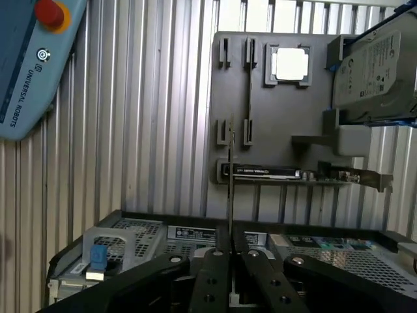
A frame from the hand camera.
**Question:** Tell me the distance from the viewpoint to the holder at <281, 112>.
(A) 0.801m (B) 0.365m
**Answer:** (B) 0.365m

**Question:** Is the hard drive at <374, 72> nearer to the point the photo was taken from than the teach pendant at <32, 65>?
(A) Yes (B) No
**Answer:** (A) Yes

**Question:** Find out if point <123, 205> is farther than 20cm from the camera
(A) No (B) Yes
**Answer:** (B) Yes

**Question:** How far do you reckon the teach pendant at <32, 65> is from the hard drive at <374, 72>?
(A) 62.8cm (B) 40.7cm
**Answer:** (B) 40.7cm

